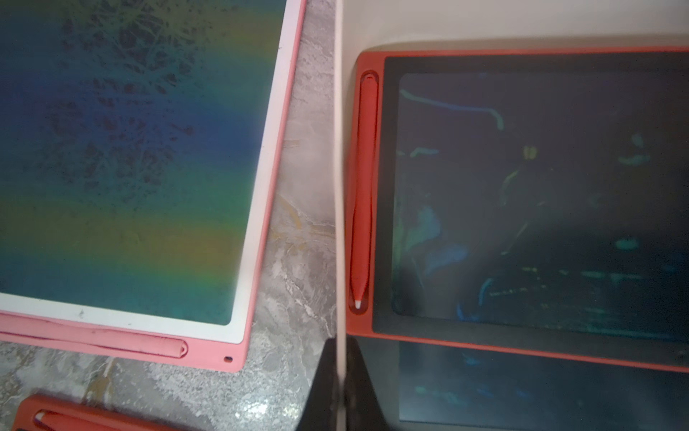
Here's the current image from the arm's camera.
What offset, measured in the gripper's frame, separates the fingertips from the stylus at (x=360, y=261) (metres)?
0.010 meters right, 0.006 meters up and 0.045 meters forward.
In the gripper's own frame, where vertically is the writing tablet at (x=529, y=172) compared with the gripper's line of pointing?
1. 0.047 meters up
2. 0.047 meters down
1
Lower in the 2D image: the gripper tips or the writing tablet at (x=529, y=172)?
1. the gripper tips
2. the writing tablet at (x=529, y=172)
1
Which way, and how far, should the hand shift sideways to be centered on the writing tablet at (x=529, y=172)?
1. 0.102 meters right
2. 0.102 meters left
1
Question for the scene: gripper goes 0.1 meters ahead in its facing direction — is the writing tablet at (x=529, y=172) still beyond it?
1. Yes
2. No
2
